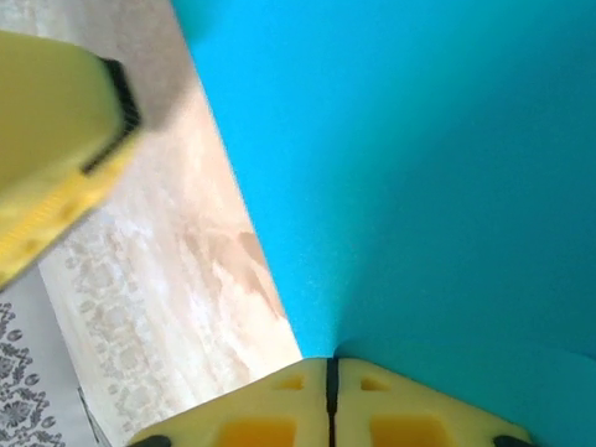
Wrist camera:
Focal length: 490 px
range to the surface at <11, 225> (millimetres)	81
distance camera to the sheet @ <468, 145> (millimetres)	56
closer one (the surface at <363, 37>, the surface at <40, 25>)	surface at <363, 37>
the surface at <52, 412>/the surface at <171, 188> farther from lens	surface at <52, 412>
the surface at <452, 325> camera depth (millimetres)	68
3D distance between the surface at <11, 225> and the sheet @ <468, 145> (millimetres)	71
